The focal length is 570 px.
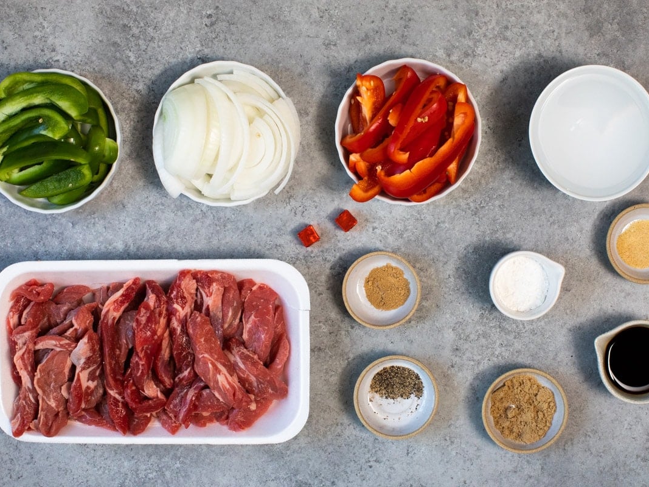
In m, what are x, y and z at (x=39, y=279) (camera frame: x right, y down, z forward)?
(-1.21, 0.15, 2.45)

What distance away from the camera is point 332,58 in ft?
8.32

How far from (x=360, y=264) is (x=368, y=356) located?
43cm

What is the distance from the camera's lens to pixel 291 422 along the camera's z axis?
234 cm

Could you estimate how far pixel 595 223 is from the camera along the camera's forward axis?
253 centimetres

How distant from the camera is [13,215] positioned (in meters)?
2.62

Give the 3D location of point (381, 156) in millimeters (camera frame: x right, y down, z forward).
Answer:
(230, -350, 2289)

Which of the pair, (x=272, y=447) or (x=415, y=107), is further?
(x=272, y=447)

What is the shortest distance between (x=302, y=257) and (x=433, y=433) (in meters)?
0.99

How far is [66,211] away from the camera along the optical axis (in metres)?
2.55

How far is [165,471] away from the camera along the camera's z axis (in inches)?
103

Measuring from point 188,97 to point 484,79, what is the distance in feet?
4.20

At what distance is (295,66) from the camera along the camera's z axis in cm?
255

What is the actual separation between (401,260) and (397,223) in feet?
0.61

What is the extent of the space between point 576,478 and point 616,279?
3.02ft

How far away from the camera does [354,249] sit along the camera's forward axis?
2.56 meters

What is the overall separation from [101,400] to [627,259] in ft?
7.70

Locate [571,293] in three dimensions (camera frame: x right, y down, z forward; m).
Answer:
(1.11, 0.23, 2.55)

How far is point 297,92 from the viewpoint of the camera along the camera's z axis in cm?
255
